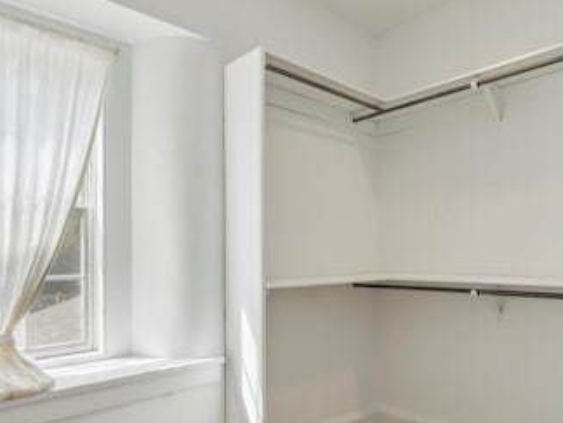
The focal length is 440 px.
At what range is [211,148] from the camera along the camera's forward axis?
227 centimetres

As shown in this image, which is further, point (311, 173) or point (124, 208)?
point (311, 173)

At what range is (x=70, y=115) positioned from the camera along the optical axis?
6.71 ft

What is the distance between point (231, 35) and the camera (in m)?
2.41

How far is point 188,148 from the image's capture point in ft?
7.28

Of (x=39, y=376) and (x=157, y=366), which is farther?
(x=157, y=366)

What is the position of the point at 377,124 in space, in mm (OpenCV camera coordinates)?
(672, -576, 3056)

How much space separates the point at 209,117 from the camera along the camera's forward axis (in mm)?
2276

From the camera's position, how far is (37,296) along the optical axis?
1.99 m

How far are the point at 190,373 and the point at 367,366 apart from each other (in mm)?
1382

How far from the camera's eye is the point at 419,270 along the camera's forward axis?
9.00 feet

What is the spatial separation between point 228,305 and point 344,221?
102cm

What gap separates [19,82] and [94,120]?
1.01ft

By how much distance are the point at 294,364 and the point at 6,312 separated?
1.50 meters

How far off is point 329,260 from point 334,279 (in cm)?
44

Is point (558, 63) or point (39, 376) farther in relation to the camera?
point (558, 63)

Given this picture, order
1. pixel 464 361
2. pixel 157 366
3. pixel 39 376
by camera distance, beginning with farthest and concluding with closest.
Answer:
pixel 464 361
pixel 157 366
pixel 39 376

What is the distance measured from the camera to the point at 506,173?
240cm

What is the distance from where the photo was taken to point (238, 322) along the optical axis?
6.93ft

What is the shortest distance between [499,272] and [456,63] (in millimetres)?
1279

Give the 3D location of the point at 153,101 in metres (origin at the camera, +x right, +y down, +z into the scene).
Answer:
(-0.62, -0.52, 2.27)

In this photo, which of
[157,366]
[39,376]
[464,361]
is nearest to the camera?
[39,376]

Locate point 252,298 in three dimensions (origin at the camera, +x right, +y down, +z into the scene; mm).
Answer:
(-128, 418, 2032)
